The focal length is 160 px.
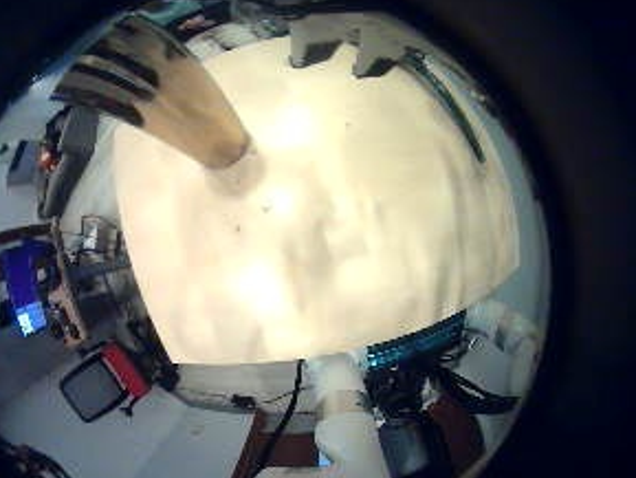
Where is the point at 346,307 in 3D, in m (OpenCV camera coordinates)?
(0.055, 0.114, 0.281)

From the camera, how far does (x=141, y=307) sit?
772mm

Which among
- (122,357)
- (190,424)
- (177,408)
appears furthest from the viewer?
(177,408)

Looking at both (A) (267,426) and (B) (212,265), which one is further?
(A) (267,426)

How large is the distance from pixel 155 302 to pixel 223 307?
193 millimetres

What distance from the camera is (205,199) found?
0.251 metres

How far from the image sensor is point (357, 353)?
31.7 cm

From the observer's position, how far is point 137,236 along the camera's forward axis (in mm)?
224

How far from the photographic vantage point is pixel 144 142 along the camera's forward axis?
22.8cm

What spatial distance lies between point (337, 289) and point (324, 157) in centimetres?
21.8

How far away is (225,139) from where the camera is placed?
197 mm

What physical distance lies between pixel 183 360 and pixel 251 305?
0.872 feet

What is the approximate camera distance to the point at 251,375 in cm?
93.6

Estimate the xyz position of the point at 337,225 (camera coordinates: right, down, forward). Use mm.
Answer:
(32, -21, 279)

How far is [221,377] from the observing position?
0.895 metres

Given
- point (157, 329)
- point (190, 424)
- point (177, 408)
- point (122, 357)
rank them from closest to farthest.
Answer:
point (157, 329) → point (122, 357) → point (190, 424) → point (177, 408)

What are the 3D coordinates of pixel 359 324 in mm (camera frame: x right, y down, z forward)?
(85, 148, 285)

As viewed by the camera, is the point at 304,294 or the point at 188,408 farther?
the point at 188,408

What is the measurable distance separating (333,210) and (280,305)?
18.1 cm

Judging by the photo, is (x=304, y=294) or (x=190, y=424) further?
(x=190, y=424)

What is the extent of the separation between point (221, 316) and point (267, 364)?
1056 millimetres

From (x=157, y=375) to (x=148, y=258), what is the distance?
66.73 inches

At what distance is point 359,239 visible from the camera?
0.284m
